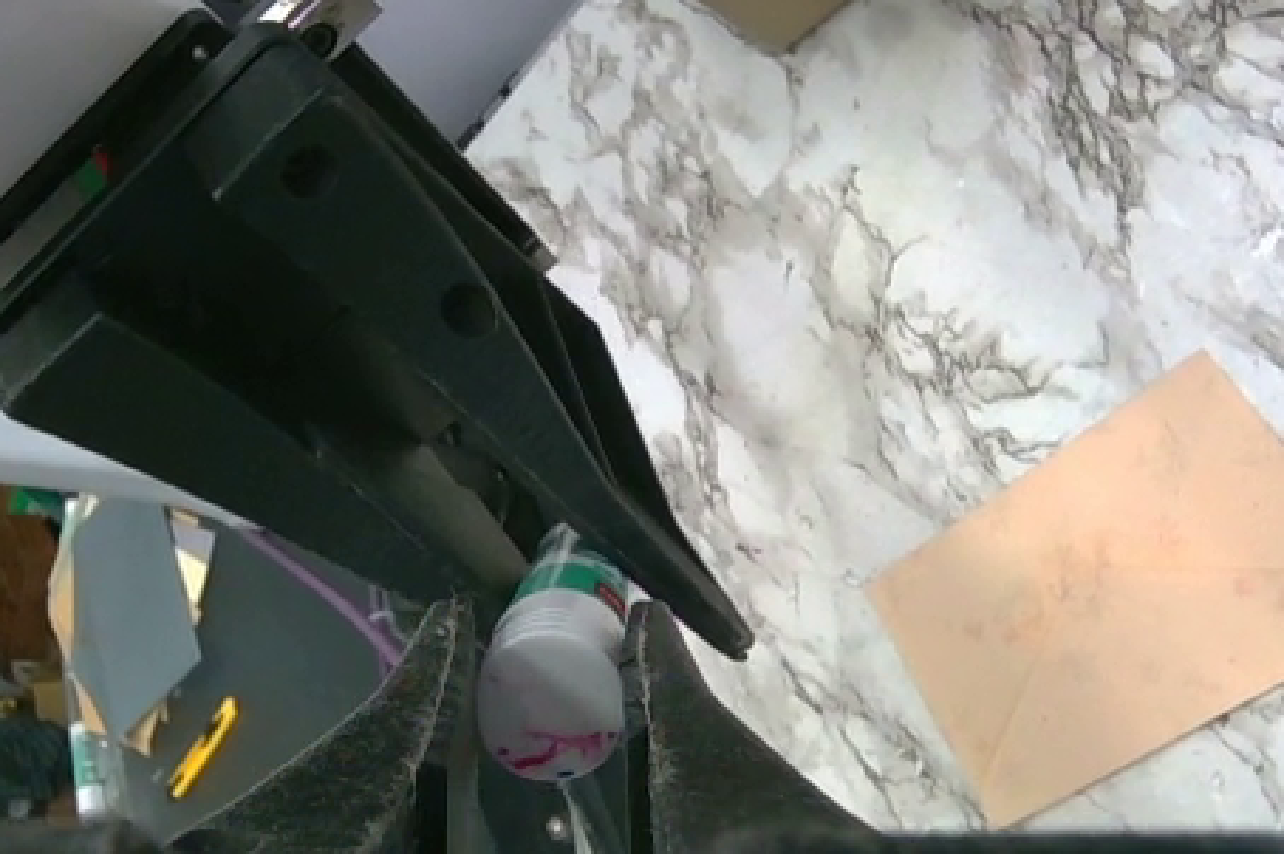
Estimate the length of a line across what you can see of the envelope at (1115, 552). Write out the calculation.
Physical size ≈ 11.2 cm
Edge pixels: (1061, 450), (1205, 722)
Apparent size = sqrt((1205 - 1061)^2 + (722 - 450)^2) = 308 px
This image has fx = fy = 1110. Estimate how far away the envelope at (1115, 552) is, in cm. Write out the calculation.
Depth = focal length * physical size / apparent size = 1110 * 11.2 / 308 = 40.4 cm
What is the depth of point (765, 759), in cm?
9.0
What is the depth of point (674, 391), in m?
0.574
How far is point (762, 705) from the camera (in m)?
0.504
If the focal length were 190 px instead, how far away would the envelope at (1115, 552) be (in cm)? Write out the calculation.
Depth = focal length * physical size / apparent size = 190 * 11.2 / 308 = 6.9 cm
